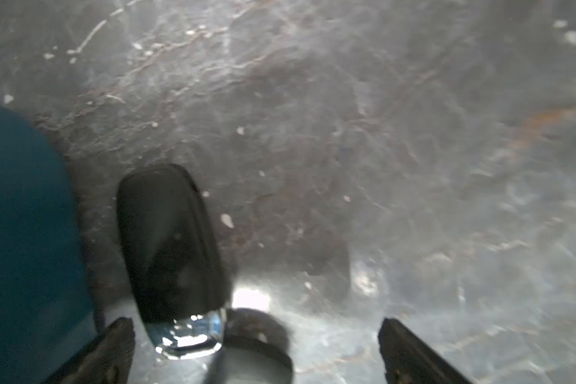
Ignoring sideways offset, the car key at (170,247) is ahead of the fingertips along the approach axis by 17 millimetres.
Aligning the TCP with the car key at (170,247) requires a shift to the left.
